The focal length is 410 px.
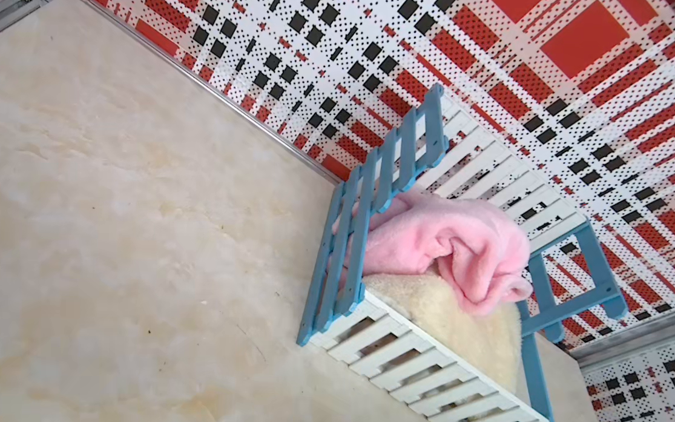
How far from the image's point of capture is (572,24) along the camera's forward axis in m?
0.60

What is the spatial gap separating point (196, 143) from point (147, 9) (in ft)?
0.74

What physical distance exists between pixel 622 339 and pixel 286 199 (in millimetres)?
807

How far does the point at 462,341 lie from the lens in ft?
1.61

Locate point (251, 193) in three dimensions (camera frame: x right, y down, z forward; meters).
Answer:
(-0.121, -0.021, 0.550)

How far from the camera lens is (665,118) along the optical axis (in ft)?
2.23

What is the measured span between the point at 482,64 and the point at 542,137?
0.507 feet

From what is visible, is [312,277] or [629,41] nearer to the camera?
[312,277]

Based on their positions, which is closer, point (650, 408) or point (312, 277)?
point (312, 277)

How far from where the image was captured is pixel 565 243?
0.85 metres

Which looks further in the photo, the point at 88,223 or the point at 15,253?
the point at 88,223

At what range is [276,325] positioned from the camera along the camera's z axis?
450 millimetres

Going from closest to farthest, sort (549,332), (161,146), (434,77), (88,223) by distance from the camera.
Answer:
(88,223), (161,146), (549,332), (434,77)

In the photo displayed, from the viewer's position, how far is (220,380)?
1.193ft

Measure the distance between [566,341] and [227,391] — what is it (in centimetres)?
88.3

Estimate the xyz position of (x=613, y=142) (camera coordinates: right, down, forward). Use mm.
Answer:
(396, -89, 707)

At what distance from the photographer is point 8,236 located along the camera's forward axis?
0.988 ft

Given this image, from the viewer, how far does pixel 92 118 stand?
1.427 feet

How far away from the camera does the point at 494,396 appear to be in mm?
484

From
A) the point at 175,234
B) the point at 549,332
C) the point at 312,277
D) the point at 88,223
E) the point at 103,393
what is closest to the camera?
the point at 103,393

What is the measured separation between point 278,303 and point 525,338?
1.203 ft

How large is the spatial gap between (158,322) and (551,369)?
2.565 feet

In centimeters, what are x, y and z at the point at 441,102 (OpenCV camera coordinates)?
(12.4, -12.8, 57.4)
